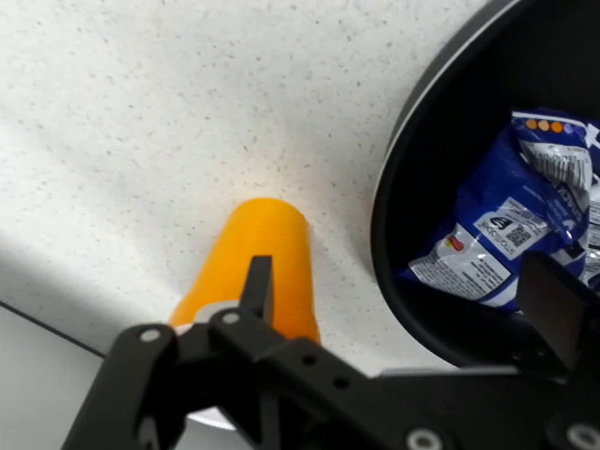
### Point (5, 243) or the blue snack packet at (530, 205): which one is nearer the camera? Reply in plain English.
Weighing point (5, 243) against the blue snack packet at (530, 205) for camera distance, the nearer is the blue snack packet at (530, 205).

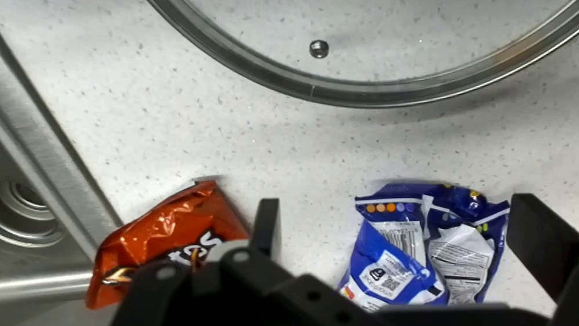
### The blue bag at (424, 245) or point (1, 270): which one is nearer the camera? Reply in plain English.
Weighing the blue bag at (424, 245) against point (1, 270) for camera distance, the nearer is the blue bag at (424, 245).

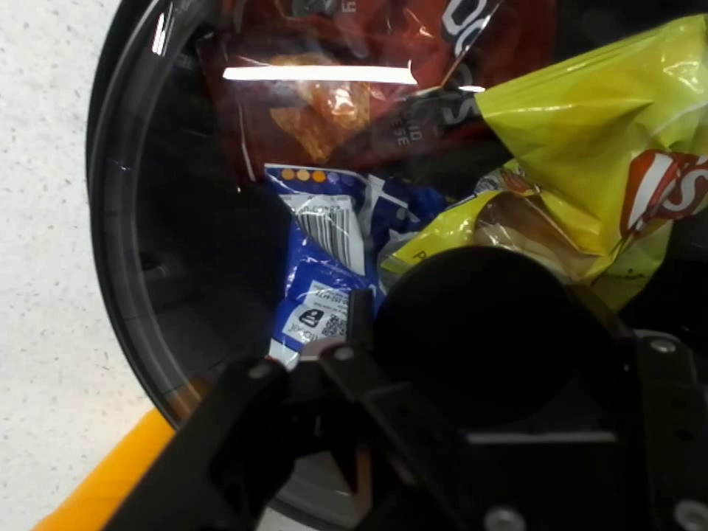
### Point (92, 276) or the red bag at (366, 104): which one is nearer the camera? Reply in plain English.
Weighing point (92, 276) against the red bag at (366, 104) for camera distance, the nearer is the red bag at (366, 104).

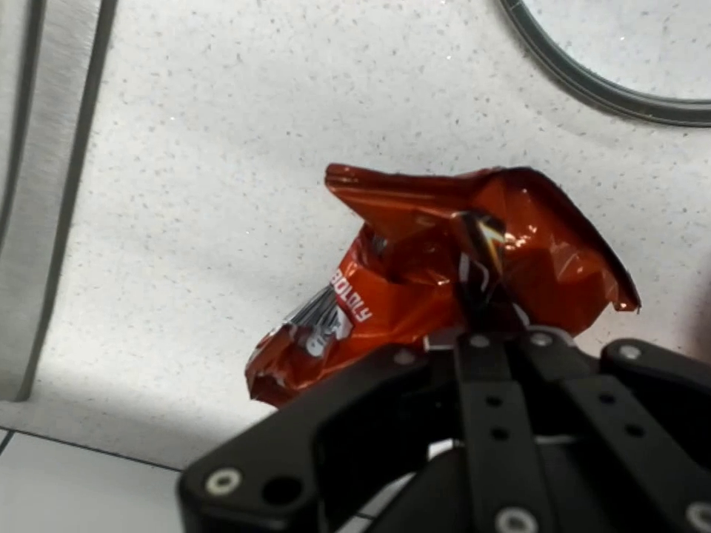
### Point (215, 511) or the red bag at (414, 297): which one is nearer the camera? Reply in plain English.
Weighing point (215, 511) against the red bag at (414, 297) for camera distance, the nearer is point (215, 511).

